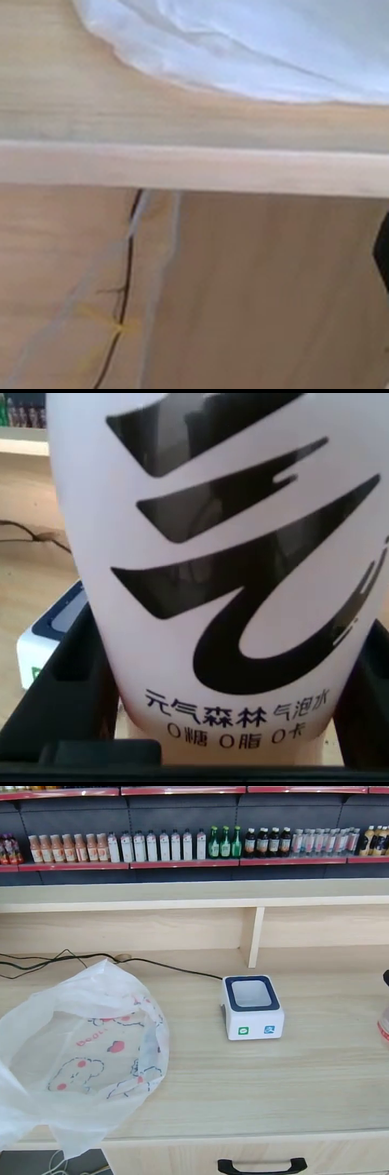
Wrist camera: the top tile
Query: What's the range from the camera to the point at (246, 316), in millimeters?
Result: 628 mm
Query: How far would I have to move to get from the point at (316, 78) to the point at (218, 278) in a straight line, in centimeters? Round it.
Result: 45 cm
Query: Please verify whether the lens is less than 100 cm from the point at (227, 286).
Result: yes
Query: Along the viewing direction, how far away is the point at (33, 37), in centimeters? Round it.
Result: 29 cm
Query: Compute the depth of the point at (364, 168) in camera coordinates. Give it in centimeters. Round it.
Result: 26 cm
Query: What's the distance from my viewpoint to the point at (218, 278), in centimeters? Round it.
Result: 71 cm
